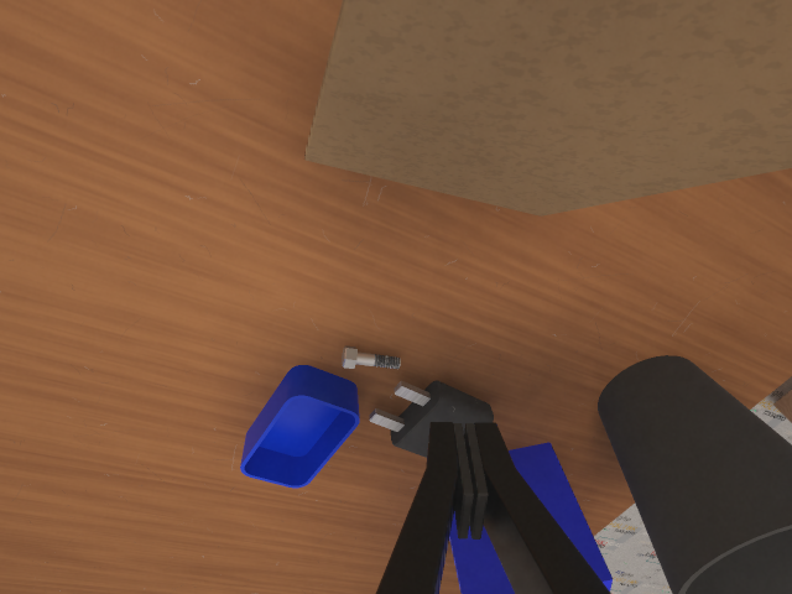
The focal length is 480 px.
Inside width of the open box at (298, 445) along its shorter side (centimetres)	3 centimetres
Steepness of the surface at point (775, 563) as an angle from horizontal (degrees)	83 degrees
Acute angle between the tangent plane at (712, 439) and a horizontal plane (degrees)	83 degrees
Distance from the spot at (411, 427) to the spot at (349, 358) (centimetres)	5 centimetres
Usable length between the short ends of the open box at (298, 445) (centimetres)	6 centimetres
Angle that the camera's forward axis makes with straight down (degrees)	36 degrees
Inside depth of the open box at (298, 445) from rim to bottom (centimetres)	2 centimetres
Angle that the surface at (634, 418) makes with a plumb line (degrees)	7 degrees
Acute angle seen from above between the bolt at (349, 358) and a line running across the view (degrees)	15 degrees
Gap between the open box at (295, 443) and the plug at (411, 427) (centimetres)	1 centimetre
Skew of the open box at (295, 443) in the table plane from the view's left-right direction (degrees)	57 degrees
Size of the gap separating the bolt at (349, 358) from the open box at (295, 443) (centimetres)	1 centimetre
